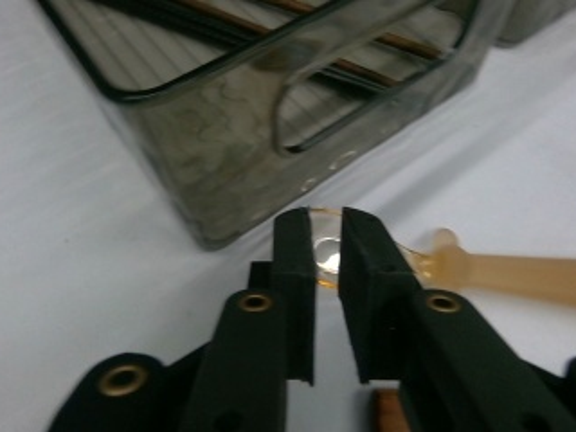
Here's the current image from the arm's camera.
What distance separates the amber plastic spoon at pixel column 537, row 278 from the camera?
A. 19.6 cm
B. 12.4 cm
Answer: B
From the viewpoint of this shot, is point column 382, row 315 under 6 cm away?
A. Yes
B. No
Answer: B
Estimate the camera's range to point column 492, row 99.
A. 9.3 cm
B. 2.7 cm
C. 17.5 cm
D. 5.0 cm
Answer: C
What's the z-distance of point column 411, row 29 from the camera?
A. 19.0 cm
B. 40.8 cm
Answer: A
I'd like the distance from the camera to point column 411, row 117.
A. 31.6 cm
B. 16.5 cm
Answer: B
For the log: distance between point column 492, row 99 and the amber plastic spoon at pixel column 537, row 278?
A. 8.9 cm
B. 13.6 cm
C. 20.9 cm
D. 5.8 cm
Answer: A
